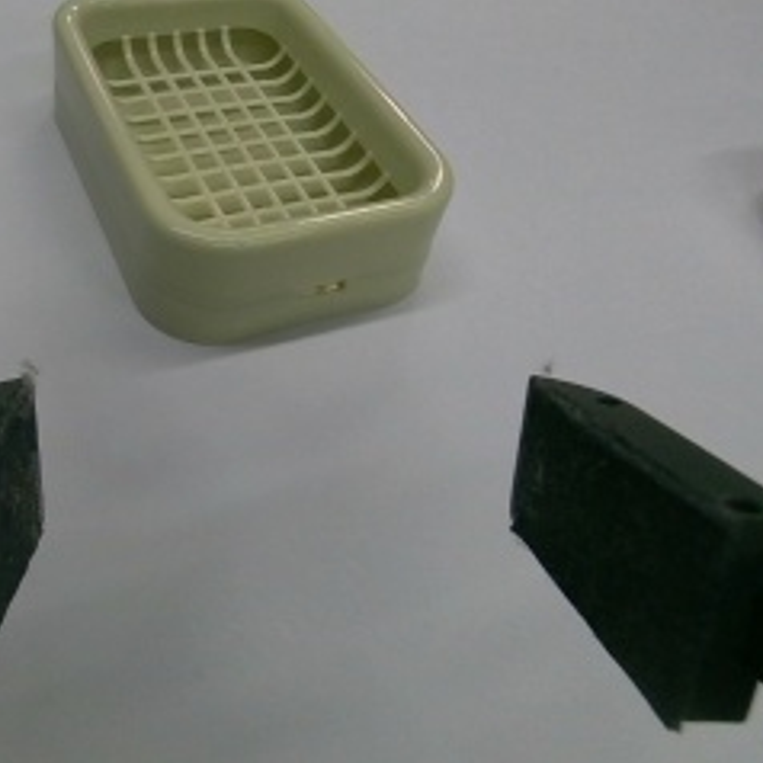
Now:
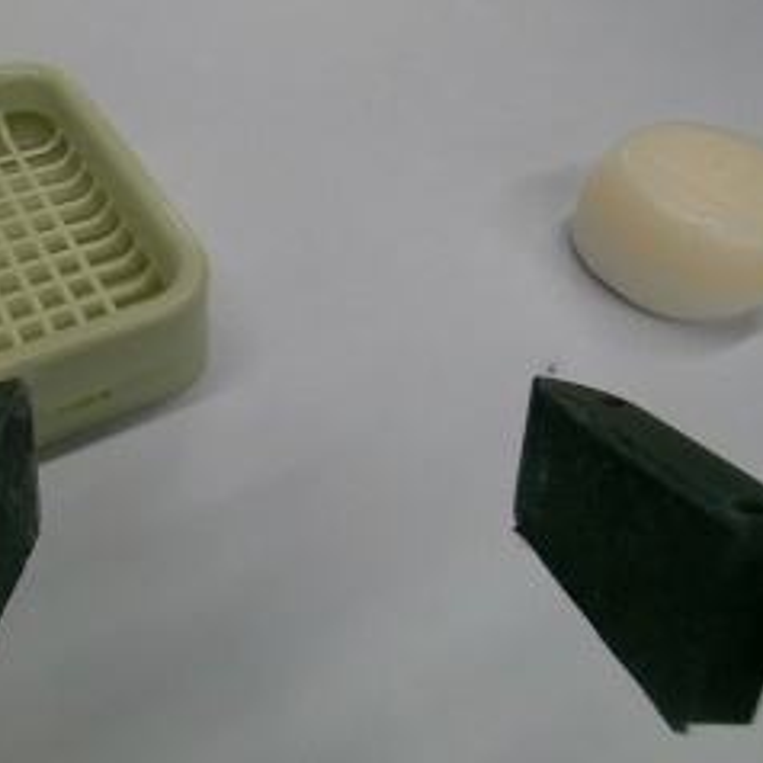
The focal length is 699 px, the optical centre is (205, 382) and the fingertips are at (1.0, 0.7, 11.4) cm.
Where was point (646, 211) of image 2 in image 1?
out of view
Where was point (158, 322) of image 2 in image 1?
[398, 219]
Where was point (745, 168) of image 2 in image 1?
out of view
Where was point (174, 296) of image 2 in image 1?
[414, 196]
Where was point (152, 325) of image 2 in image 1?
[392, 221]
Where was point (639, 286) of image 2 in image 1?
out of view
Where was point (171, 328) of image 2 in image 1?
[408, 229]
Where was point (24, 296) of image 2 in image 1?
[261, 189]
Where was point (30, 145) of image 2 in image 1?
[253, 61]
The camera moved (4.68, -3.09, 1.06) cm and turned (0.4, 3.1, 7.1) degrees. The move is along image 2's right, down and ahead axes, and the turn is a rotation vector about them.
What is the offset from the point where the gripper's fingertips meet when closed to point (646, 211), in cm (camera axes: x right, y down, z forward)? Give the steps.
Match in image 1: out of view, so can't triangulate
Estimated depth: about 20.6 cm
Right of the camera: about 13.2 cm
Down from the camera: about -5.1 cm
From the fingertips = (right, down, depth) - fingertips = (13.2, -5.1, 20.6) - (1.0, 0.7, 11.4) = (12.2, -5.8, 9.2) cm
Between the fingers? no
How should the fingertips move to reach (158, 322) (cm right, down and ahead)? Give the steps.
Match in image 1: (398, 219)
Lens distortion: small
Corrected for the turn = (398, 219) rotated by (-0.4, -3.1, -7.1) degrees = (337, 206)
Shift in x = 337 - 158 = 179 px
Pixels from centre = 337 - 205 = 132 px
Depth = (focal length * move right - pixels from centre * move ahead) / shift = (699 * 4.68 - 132 * 1.06) / 179 = (3271.32 - 139.92) / 179 = 3131.4 / 179 = 17.5 cm
Right of the camera = (x - centre x) * depth / focal length = (158 - 205) * 17.5 / 699 = -1.2 cm
Down from the camera = (y - centre y) * depth / focal length = (322 - 382) * 17.5 / 699 = -1.5 cm
From the fingertips = (right, down, depth) - fingertips = (-1.2, -1.5, 17.5) - (1.0, 0.7, 11.4) = (-2.2, -2.2, 6.1) cm
Between the fingers? no
